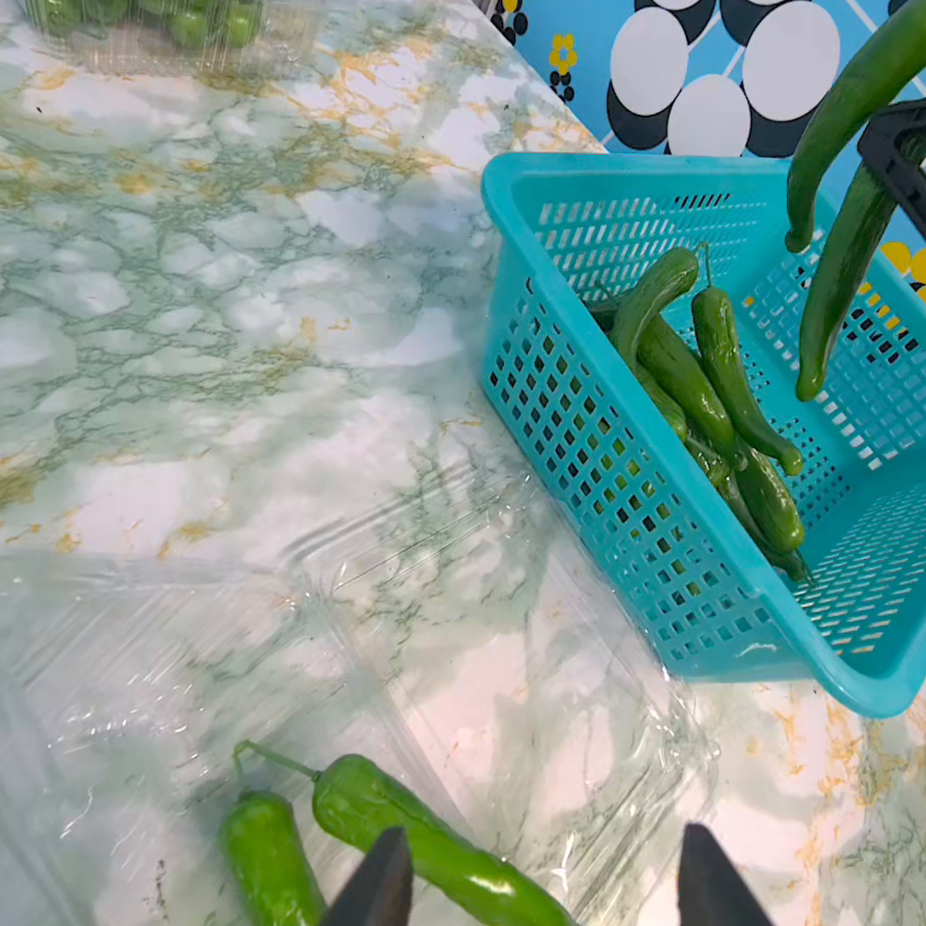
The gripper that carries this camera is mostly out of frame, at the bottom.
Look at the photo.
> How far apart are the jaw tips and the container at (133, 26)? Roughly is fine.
roughly 43cm
